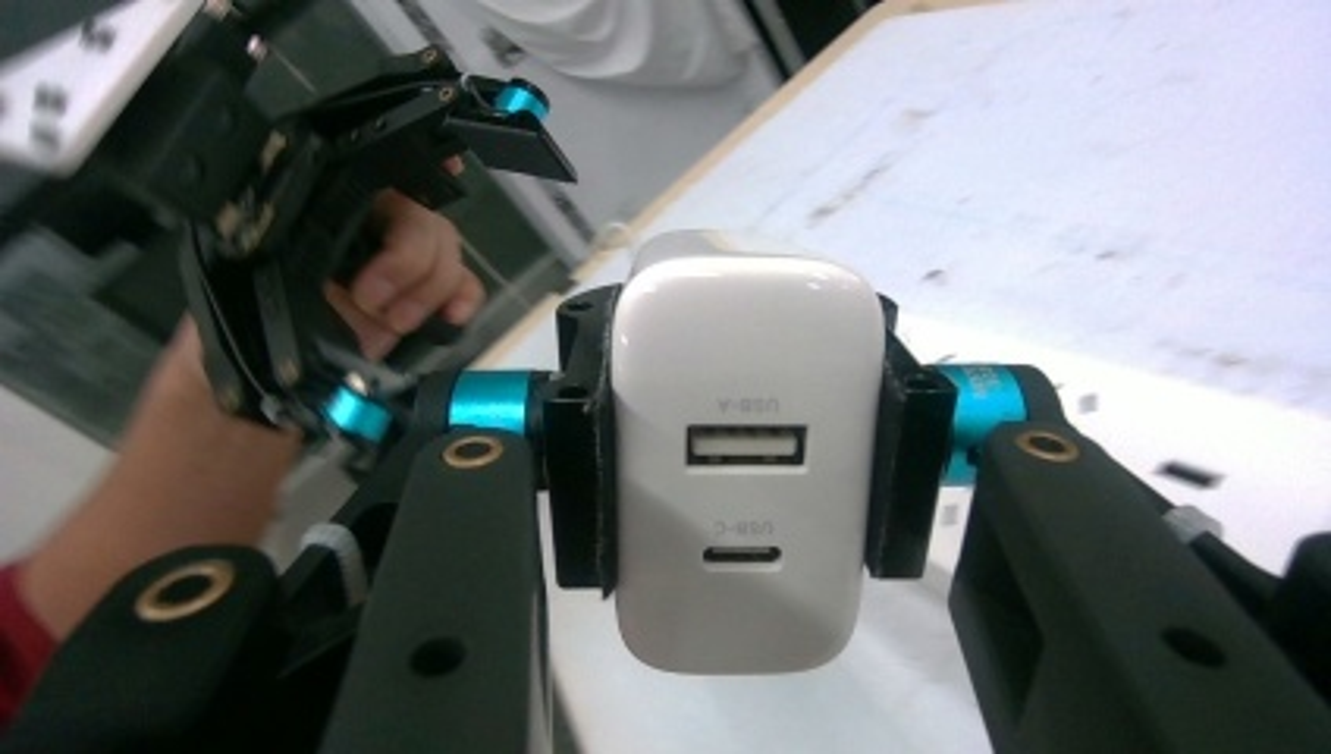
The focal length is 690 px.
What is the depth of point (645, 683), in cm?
26.6
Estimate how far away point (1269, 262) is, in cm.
24.1
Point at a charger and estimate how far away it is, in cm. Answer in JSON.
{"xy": [745, 331], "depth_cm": 8.5}
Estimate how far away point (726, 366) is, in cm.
8.7
